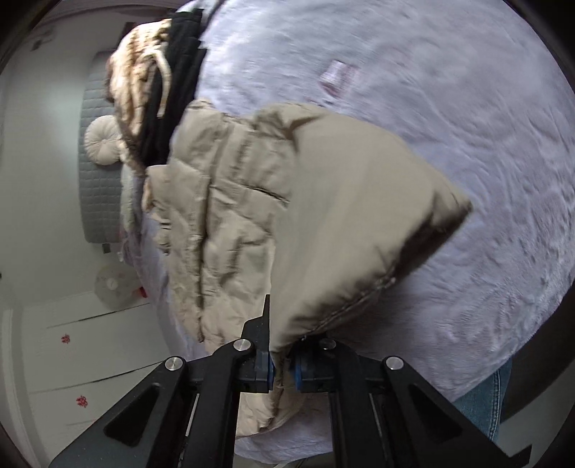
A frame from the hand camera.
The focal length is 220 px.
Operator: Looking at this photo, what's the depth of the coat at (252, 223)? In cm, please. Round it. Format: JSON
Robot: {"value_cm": 23}
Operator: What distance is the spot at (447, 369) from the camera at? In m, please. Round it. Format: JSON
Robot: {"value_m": 0.10}
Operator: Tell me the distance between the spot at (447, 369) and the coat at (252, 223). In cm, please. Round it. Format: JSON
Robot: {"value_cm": 22}
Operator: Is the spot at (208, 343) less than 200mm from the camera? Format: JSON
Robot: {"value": false}
